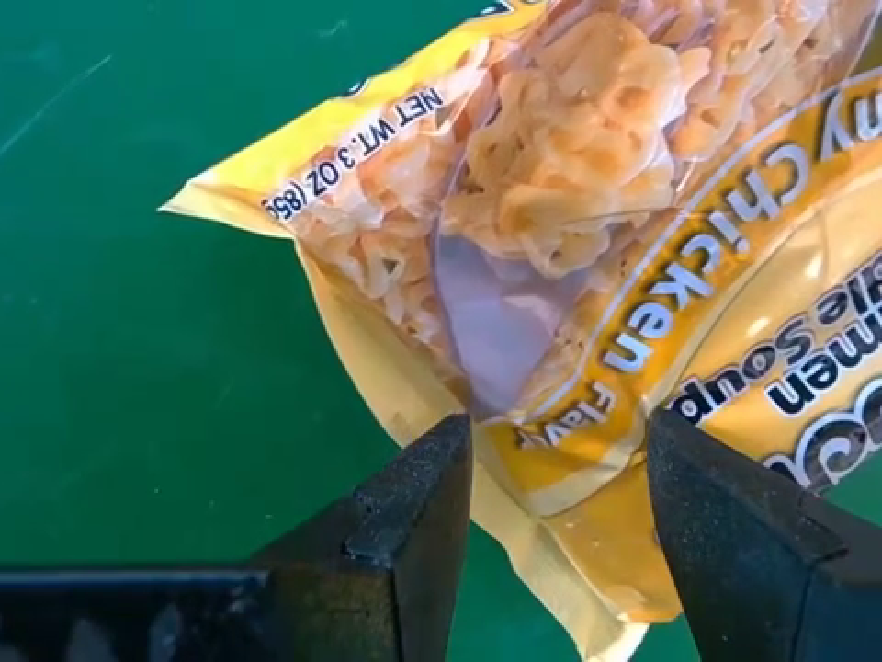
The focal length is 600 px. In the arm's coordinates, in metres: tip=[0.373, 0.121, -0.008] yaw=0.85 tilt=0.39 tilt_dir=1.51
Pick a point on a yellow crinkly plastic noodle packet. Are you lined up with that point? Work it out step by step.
Yellow crinkly plastic noodle packet: pixel (702, 276)
Spot straight below the gripper: (560, 441)
Gap right in the image ≈ 0.019 m
Gap up in the image ≈ 0.030 m
Image right, in the arm's axes = (cos(yaw), sin(yaw)) = (cos(0.85), sin(0.85)) = (0.660, 0.751)
Image up, in the arm's axes = (-sin(yaw), cos(yaw)) = (-0.751, 0.660)
Move = gap right * image right + gap up * image up = 0.019 * (0.660, 0.751) + 0.030 * (-0.751, 0.660) = (-0.010, 0.034) m
Target = tip + move = (0.373, 0.121) + (-0.010, 0.034) = (0.363, 0.155) m
Distance to move = sqrt((-0.010)^2 + 0.034^2) = 0.035 m
Lined up (within 0.02 m)? 0.035 >= 0.02, so no
